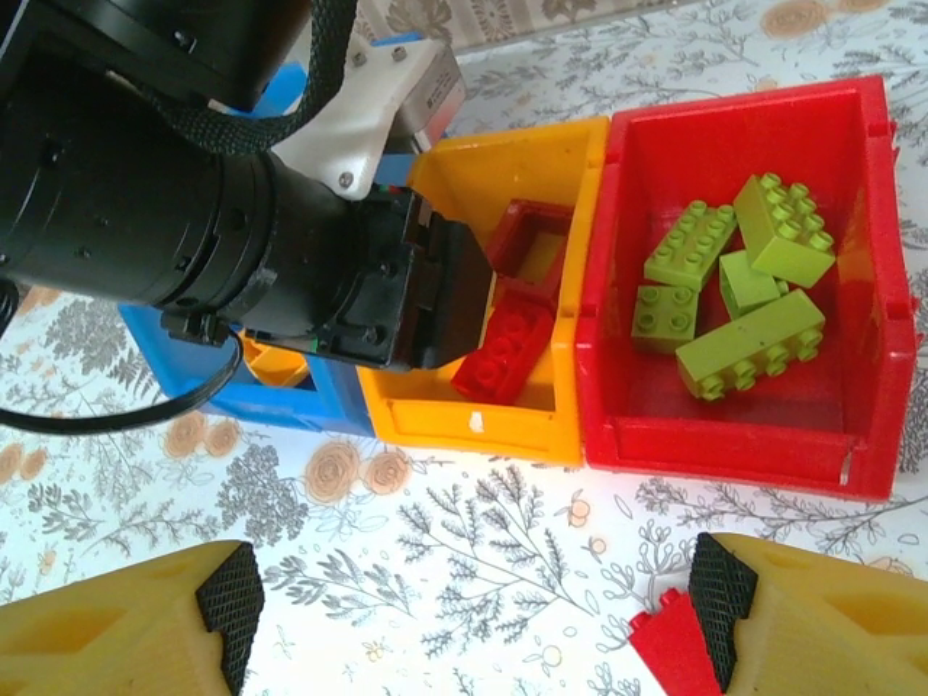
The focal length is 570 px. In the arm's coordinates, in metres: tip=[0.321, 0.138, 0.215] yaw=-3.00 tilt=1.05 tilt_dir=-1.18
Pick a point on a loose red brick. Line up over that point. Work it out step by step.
Loose red brick: pixel (674, 653)
Going straight down, the gripper lands at: (638, 640)
Offset right in the picture ≈ 0.012 m
Offset up in the picture ≈ -0.006 m
Picture right, in the arm's axes = (cos(yaw), sin(yaw)) = (cos(-3.00), sin(-3.00)) = (-0.990, -0.141)
Picture up, in the arm's axes = (-sin(yaw), cos(yaw)) = (0.141, -0.990)
Move = offset right × picture right + offset up × picture up = 0.012 × (-0.990, -0.141) + (-0.006) × (0.141, -0.990) = (-0.013, 0.004) m
Target = tip + move = (0.321, 0.138) + (-0.013, 0.004) = (0.308, 0.142) m
Length of the move = √((-0.013)² + 0.004²) = 0.014 m
Lined up already (within 0.02 m)? 0.014 < 0.02, so yes
